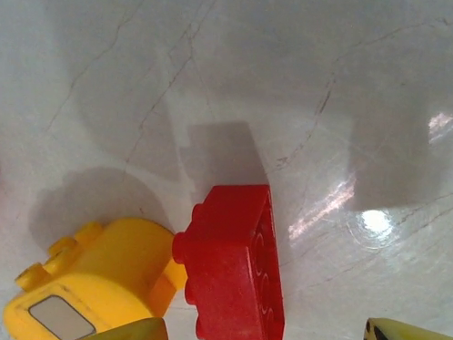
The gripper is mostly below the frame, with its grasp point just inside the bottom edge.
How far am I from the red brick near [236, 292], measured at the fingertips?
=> Close to 1.4 cm.
